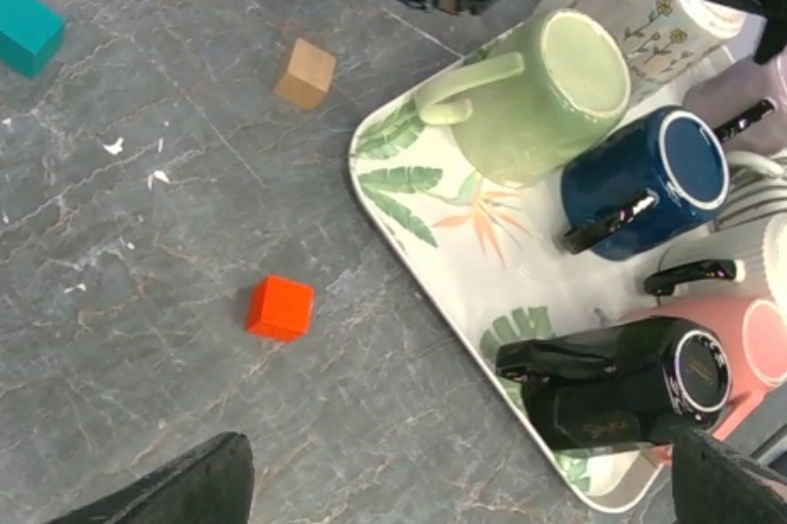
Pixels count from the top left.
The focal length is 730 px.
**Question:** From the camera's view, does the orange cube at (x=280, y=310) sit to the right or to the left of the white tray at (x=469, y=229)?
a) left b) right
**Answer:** a)

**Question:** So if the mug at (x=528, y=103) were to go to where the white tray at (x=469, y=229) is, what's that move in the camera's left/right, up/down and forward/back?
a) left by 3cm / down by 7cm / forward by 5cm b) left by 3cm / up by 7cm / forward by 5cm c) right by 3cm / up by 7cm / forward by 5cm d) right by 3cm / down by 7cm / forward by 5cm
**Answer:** a)

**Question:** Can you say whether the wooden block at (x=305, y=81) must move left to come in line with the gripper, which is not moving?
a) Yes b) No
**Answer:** b)

